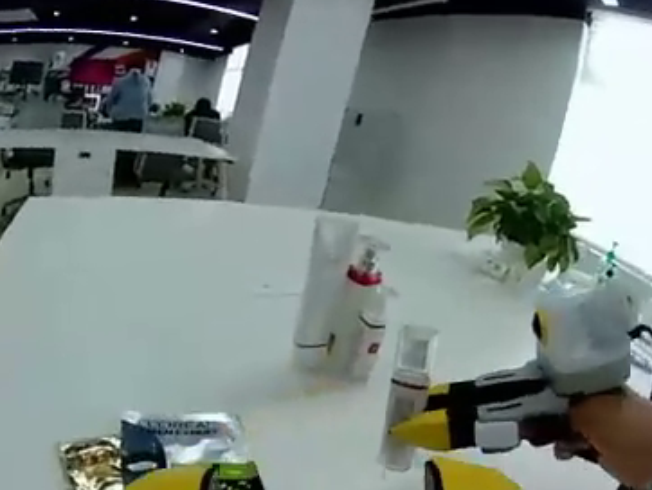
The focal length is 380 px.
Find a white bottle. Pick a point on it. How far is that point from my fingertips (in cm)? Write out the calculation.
Where the fingertips would meet: pixel (308, 437), depth ~ 12.4 cm
White bottle: pixel (361, 312), depth ~ 43.3 cm
Ahead = object depth - fingertip depth = 43.3 - 12.4 = 30.9 cm
Right of the fingertips ~ 5.4 cm
Down from the fingertips ~ -2.5 cm
Distance = sqrt(ahead**2 + right**2 + down**2) = sqrt(30.9**2 + 5.4**2 + (-2.5)**2) = 31.5 cm
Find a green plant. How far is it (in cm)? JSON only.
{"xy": [525, 211], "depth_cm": 97.0}
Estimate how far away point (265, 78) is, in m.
2.539
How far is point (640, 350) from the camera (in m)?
0.779
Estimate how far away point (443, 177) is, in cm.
281.2
